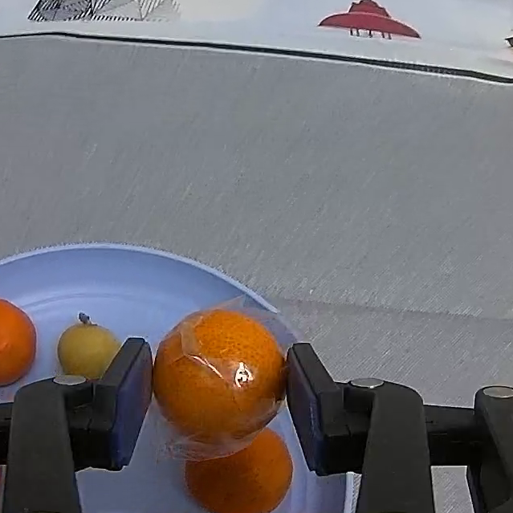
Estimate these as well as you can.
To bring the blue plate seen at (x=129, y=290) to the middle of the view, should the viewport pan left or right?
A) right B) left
B
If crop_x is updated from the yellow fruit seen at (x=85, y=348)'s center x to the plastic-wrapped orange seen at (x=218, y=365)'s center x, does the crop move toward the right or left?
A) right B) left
A
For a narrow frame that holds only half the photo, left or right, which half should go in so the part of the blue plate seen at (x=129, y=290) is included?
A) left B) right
A
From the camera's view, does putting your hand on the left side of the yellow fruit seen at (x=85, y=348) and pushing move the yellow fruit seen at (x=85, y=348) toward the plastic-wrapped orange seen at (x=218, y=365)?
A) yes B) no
A
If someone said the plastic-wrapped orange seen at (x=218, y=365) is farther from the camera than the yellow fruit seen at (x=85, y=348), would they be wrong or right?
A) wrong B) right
A
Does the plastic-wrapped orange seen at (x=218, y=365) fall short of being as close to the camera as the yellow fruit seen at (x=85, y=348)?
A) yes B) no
B
